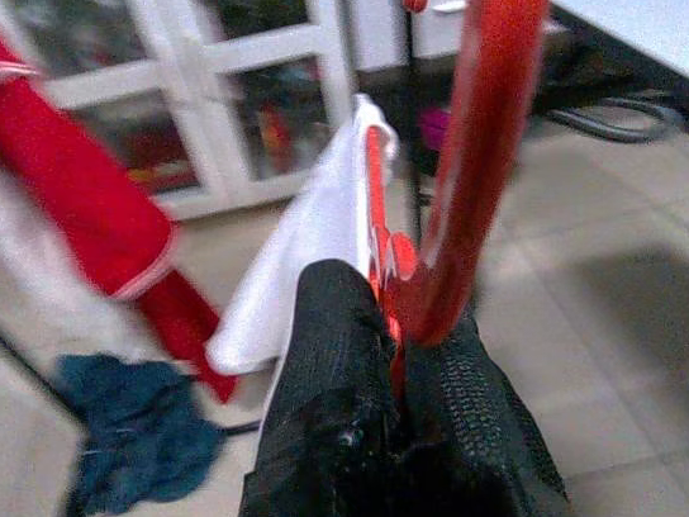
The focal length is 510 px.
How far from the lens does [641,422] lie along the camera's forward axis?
874mm

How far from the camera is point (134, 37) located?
1.06m

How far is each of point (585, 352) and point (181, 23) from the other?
1020 millimetres

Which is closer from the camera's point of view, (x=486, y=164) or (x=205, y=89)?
(x=486, y=164)

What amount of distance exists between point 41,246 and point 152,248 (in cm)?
13.1

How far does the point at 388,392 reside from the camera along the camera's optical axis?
6.4 cm

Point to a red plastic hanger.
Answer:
(481, 134)

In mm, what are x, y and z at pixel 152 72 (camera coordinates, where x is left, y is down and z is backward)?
(409, -395, -1074)

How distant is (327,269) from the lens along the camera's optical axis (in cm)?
8.5

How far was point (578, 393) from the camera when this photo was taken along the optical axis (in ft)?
3.01

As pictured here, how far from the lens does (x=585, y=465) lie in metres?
0.85

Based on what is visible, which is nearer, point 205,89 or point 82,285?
point 82,285

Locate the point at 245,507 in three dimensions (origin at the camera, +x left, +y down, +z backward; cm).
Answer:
(1.2, 3.0, -6.2)

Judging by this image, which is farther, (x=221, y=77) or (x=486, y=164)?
(x=221, y=77)

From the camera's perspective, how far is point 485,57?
5.8 centimetres

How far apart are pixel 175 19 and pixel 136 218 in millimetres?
713

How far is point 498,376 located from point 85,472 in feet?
3.26

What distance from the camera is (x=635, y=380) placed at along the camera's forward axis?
915 mm
